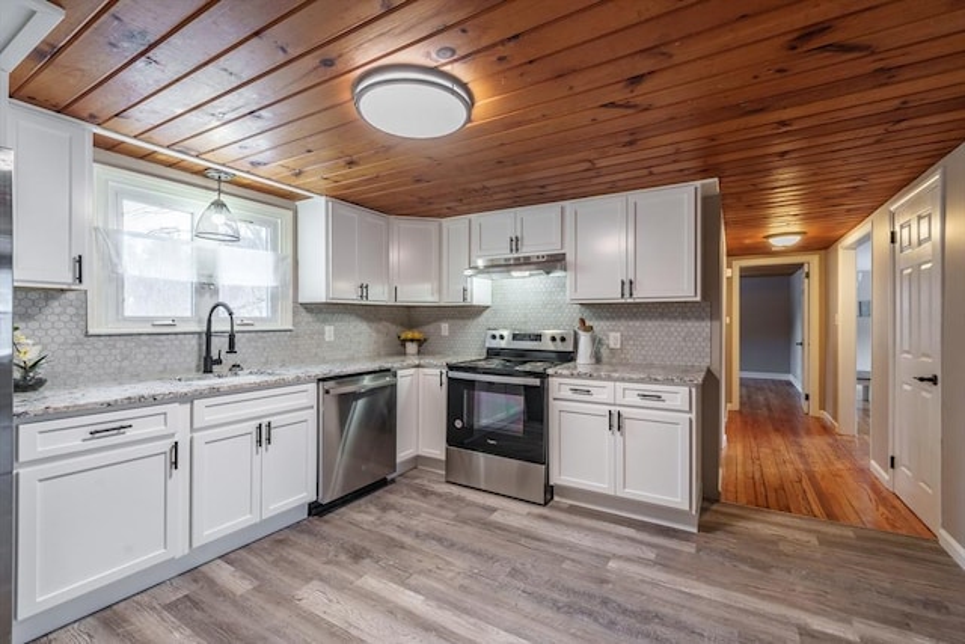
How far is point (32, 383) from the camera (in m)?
2.016
